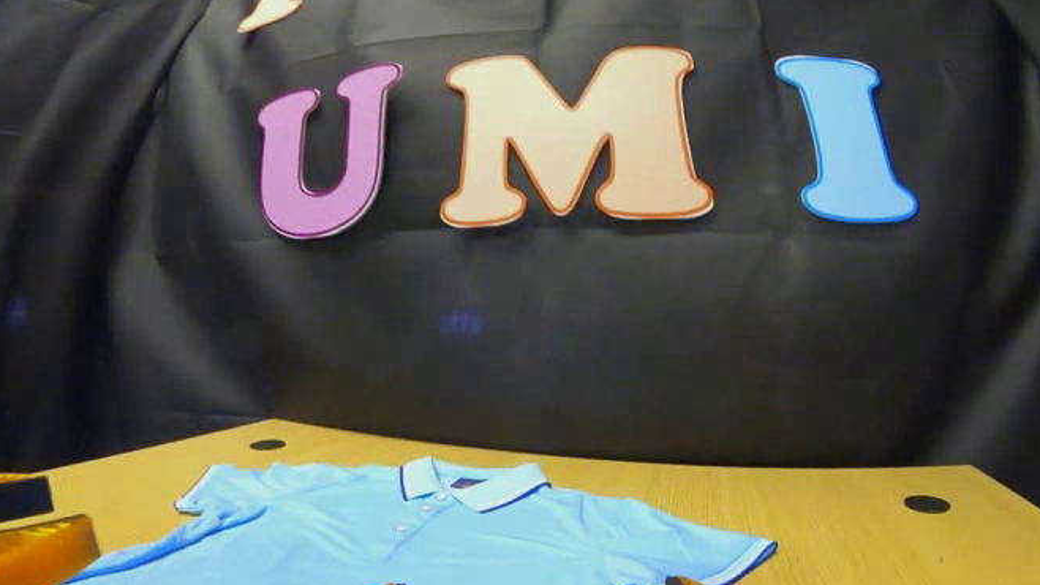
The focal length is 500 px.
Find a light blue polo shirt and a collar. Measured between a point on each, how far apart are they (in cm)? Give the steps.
Light blue polo shirt: at (522, 558), depth ~ 37.8 cm
Collar: at (501, 487), depth ~ 53.5 cm
Offset in the image plane ~ 3.8 cm
Depth offset = 53.5 - 37.8 = 15.7 cm
Total distance = sqrt(offset in the image plane**2 + depth offset**2) = sqrt(3.8**2 + 15.7**2) = 16.2 cm
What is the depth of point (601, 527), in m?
0.447
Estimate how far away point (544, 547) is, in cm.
39.6
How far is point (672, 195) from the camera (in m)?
0.617
